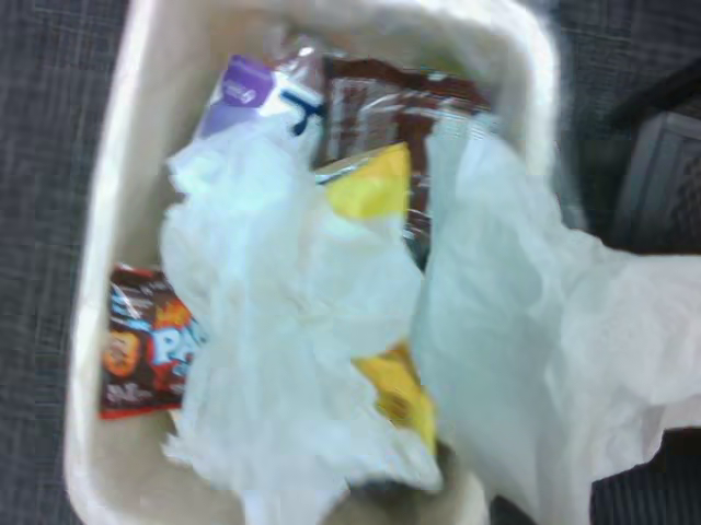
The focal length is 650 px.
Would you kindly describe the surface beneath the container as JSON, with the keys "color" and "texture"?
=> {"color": "dark grey", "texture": "woven, carpet-like"}
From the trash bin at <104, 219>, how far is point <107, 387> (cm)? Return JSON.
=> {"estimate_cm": 9.1}
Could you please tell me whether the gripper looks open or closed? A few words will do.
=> It looks open.
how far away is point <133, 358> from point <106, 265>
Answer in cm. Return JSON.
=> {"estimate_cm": 5.4}
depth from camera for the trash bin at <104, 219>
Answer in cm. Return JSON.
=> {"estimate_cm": 32.7}
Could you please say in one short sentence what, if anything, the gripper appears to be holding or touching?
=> The gripper appears to be touching a crumpled white tissue.
